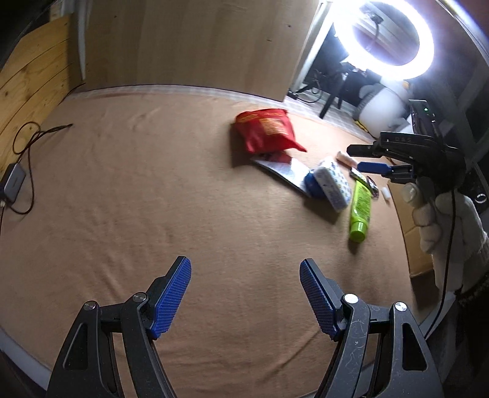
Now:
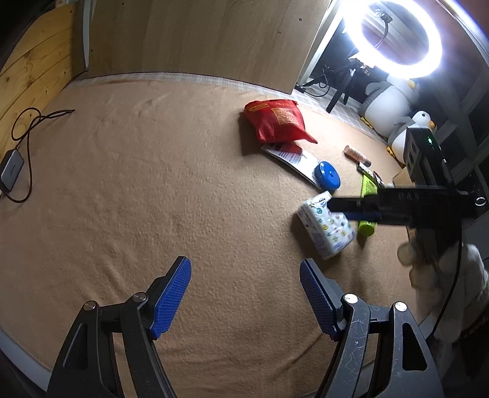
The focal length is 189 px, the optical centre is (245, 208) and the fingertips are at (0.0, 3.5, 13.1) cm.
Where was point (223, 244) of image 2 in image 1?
[213, 254]
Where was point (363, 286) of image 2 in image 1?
[354, 292]
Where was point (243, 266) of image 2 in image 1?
[232, 274]
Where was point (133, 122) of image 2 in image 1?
[128, 136]
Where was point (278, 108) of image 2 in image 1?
[267, 118]
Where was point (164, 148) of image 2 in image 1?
[157, 161]
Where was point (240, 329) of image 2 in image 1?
[230, 333]
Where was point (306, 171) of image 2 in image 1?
[295, 180]
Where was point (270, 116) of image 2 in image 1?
[258, 127]
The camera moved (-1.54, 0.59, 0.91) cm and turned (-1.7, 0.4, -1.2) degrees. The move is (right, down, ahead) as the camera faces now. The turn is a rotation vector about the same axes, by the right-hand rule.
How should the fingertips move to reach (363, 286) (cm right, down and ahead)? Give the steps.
In image 1: (354, 292)
Lens distortion: too large to triangulate
Estimated depth ≈ 21.5 cm
Right of the camera ≈ 16.9 cm
Down from the camera ≈ 11.2 cm
From the fingertips = (right, down, depth) - fingertips = (16.9, 11.2, 21.5) - (0.0, 3.5, 13.1) = (16.9, 7.7, 8.4) cm
If I closed now, would that point be between the fingertips? no
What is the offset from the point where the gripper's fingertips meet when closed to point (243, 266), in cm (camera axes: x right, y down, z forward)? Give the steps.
In image 1: (232, 274)
Lens distortion: small
Corrected for the turn = (232, 274) rotated by (1.7, -0.4, 1.2) degrees = (229, 268)
Shift in x = 229 - 243 = -14 px
Pixels from centre = 229 - 245 = -16 px
Depth = (focal length · move right - pixels from centre · move ahead) / shift = (189 · (-1.54) - (-16) · 0.91) / (-14) = (-291.06 - (-14.56)) / (-14) = -276.5 / (-14) = 19.8 cm
Right of the camera ≈ -0.3 cm
Down from the camera ≈ 6.2 cm
From the fingertips = (right, down, depth) - fingertips = (-0.3, 6.2, 19.8) - (0.0, 3.5, 13.1) = (-0.3, 2.7, 6.7) cm
If I closed now, would that point be between the fingertips? no
